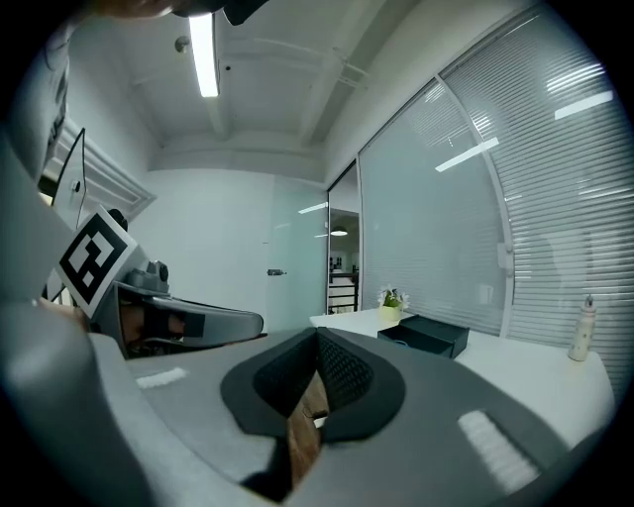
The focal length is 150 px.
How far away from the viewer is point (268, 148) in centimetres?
231.2

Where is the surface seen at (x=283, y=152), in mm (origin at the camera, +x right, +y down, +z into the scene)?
(-632, -1853, 2426)

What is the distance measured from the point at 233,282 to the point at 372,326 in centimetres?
178.3

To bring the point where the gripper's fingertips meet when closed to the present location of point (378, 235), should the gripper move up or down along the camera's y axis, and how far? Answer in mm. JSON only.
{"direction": "up", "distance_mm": 212}

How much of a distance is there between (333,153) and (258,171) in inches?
50.88

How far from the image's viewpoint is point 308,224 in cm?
223.9

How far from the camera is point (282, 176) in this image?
7.130ft

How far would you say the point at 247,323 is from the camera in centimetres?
12.1

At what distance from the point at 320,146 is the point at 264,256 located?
2492 mm

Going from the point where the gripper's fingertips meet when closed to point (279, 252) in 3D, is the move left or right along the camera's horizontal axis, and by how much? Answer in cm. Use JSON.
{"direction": "left", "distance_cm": 51.3}

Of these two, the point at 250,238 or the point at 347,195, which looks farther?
the point at 347,195

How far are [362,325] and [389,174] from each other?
1.179 meters

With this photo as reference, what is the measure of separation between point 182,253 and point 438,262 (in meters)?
2.702

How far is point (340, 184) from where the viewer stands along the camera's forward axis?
253.1cm

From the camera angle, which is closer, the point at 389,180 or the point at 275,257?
the point at 389,180

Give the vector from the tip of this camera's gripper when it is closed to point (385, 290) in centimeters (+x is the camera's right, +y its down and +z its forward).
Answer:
(43.1, 18.1, 76.9)

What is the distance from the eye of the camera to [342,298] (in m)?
2.780

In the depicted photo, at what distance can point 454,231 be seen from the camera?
2.109 ft

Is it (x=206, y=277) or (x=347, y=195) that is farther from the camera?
(x=347, y=195)

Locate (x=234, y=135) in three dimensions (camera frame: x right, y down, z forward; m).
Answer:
(-1.535, -2.168, 2.108)

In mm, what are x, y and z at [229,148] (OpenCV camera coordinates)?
(-1548, -1840, 2070)

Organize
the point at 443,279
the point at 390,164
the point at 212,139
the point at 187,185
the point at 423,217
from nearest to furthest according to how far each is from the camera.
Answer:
the point at 443,279 → the point at 423,217 → the point at 390,164 → the point at 187,185 → the point at 212,139

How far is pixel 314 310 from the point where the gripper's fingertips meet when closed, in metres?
2.229

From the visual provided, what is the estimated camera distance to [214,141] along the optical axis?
1984mm

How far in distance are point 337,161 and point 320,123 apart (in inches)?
41.23

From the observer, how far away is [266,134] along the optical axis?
7.625 ft

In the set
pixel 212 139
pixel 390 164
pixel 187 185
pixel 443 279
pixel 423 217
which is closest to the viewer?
pixel 443 279
